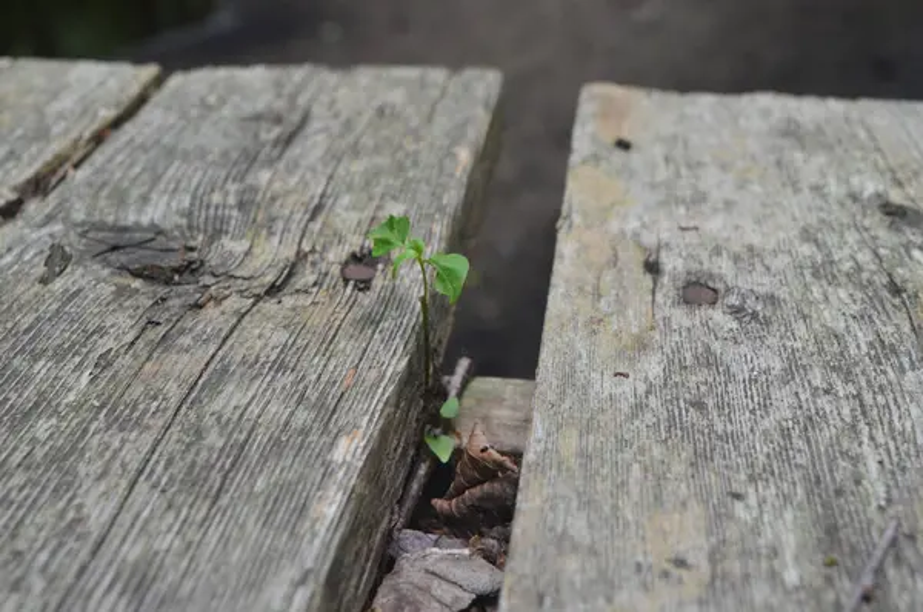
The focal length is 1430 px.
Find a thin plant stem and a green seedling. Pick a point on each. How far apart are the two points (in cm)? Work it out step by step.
Thin plant stem: pixel (425, 326), depth: about 39.2 cm
Green seedling: pixel (440, 283), depth: about 39.0 cm
Offset across the image: about 1.3 cm
Depth offset = 39.2 - 39.0 = 0.2 cm
Distance = sqrt(offset across the image^2 + depth offset^2) = sqrt(1.3^2 + 0.2^2) = 1.3 cm
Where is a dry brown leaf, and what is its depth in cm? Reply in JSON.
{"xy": [479, 463], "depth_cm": 38.7}
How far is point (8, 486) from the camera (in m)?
0.343
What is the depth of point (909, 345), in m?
0.379
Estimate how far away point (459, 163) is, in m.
0.469
